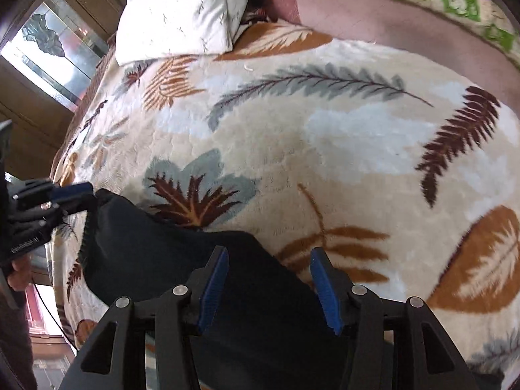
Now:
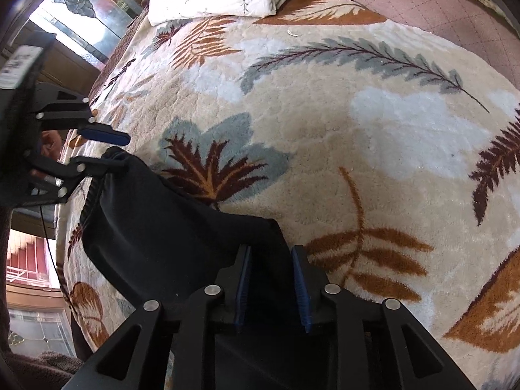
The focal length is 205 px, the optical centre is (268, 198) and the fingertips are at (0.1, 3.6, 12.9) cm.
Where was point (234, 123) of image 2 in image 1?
[207, 159]
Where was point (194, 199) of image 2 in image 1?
[181, 228]
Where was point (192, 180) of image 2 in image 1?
[178, 212]
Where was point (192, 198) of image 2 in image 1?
[179, 227]
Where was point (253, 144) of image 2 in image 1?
[225, 175]
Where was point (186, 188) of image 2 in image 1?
[173, 220]
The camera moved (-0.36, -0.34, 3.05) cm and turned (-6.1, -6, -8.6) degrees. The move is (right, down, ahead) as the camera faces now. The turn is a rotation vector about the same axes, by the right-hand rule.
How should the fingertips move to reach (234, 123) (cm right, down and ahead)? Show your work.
Match in image 1: (207, 159)
Lens distortion: small
With the camera's turn undone = (207, 159) rotated by (6.1, 6, 8.6) degrees = (236, 130)
Parallax in y = 130 - 123 = 7 px, too small to triangulate
Depth by eye: about 17.2 cm
Right of the camera: about -3.0 cm
Down from the camera: about -6.7 cm
Offset = (right, down, depth) - fingertips = (-3.0, -6.7, 17.2) - (0.1, 3.6, 12.9) = (-3.1, -10.3, 4.3) cm
Between the fingers? no
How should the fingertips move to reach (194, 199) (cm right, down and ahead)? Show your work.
Match in image 1: (181, 228)
Lens distortion: too large to triangulate
Depth by eye: about 15.7 cm
Right of the camera: about -5.9 cm
Down from the camera: about 0.1 cm
Offset = (right, down, depth) - fingertips = (-5.9, 0.1, 15.7) - (0.1, 3.6, 12.9) = (-6.0, -3.5, 2.8) cm
Between the fingers? no
